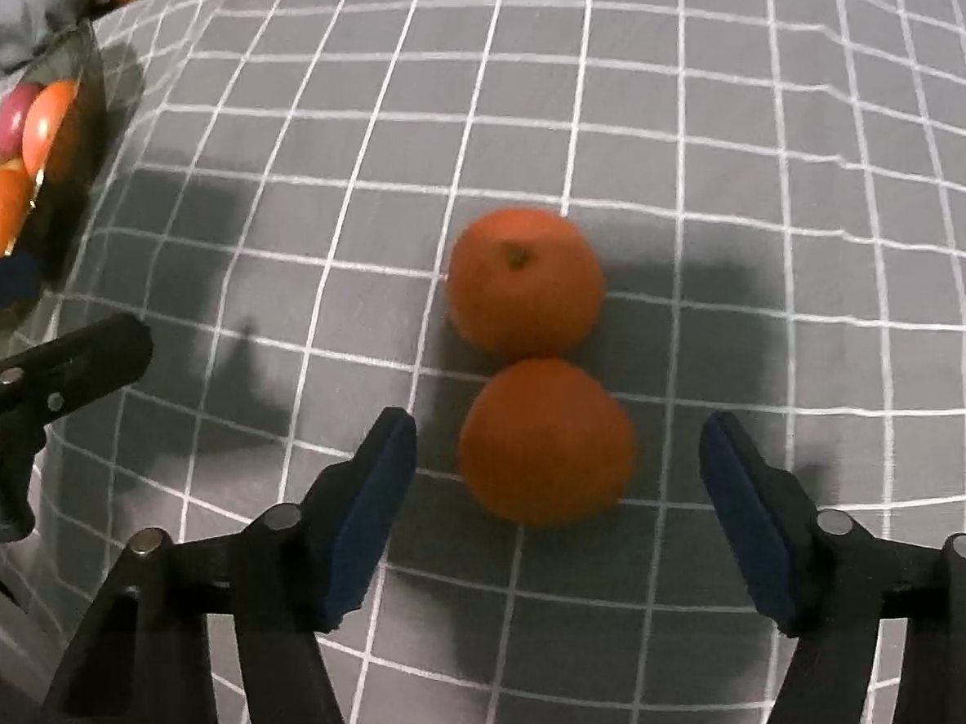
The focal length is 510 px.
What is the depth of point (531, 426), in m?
0.111
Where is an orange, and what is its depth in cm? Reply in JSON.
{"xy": [545, 447], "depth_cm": 10.9}
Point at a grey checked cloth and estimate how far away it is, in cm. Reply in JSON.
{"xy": [876, 215], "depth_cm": 16.6}
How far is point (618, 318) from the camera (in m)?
0.162
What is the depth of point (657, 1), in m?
0.192
